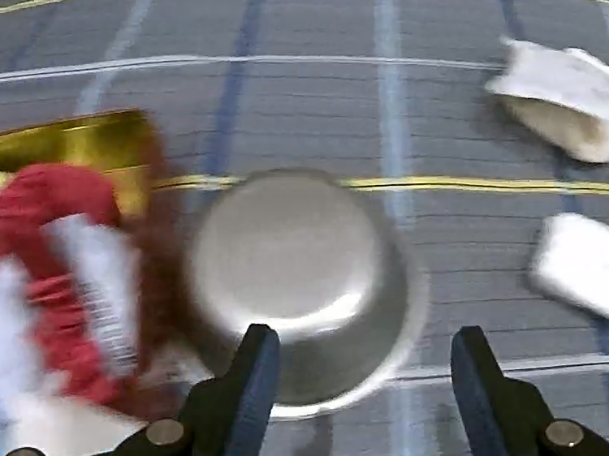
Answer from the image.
**Which way does the white tissue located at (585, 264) travel if it's shoved inward, toward the photo's middle, right or left?**
Left

**To push the white tissue off the farther of the photo's left and right edges, which side of it do I poke, left or right?**
Right

